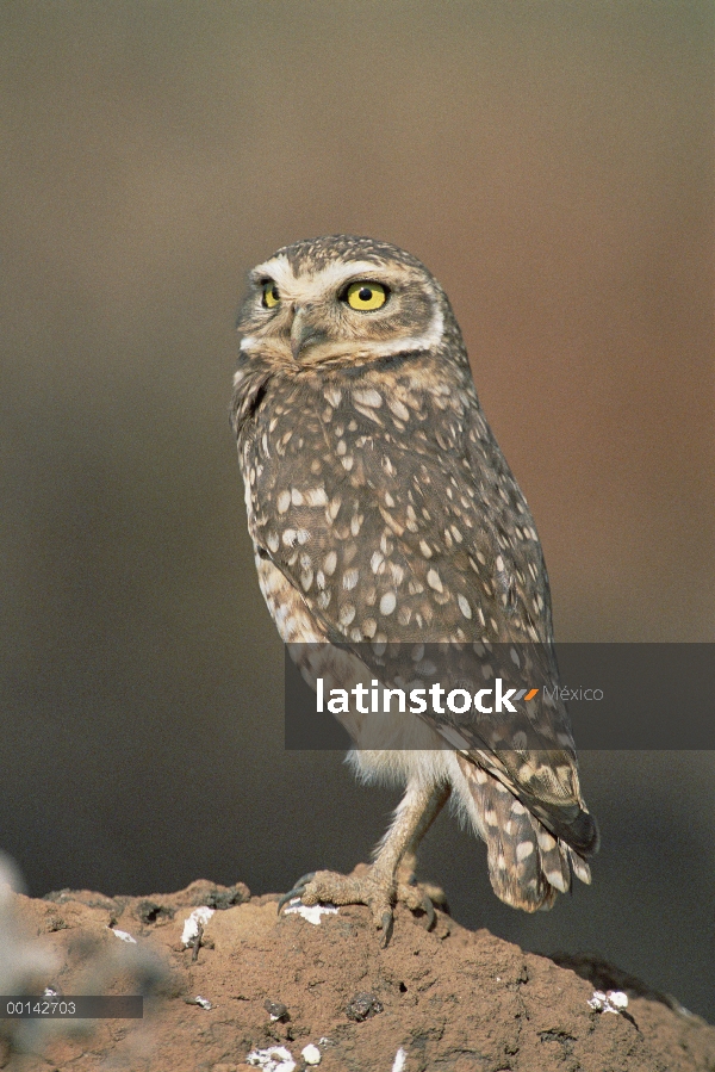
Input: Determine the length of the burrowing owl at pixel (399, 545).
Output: approximately 22.0 centimeters
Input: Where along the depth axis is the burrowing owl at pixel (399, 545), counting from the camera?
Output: approximately 47.0 centimeters
